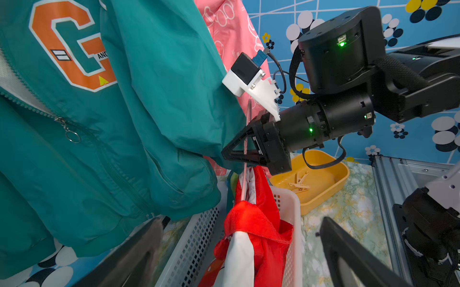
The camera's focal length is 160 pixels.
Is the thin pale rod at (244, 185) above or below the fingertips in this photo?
above

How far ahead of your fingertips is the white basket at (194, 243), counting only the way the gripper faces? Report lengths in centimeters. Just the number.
18.5

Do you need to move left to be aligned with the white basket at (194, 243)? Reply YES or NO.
YES

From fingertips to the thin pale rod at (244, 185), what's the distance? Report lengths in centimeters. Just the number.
18.2

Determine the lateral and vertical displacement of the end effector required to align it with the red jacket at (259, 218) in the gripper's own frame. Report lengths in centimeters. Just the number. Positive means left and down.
-2.9, 10.2

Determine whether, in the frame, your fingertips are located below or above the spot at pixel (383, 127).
below

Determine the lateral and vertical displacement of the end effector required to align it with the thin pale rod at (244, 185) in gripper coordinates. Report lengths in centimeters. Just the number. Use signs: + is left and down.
-1.2, 10.8

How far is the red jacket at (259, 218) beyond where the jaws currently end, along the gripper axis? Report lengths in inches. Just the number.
3.2

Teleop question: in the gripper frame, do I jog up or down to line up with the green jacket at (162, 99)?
up

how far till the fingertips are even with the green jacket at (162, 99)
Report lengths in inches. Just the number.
6.2

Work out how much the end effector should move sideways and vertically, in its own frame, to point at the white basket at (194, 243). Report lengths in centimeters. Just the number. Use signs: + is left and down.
10.9, 32.6

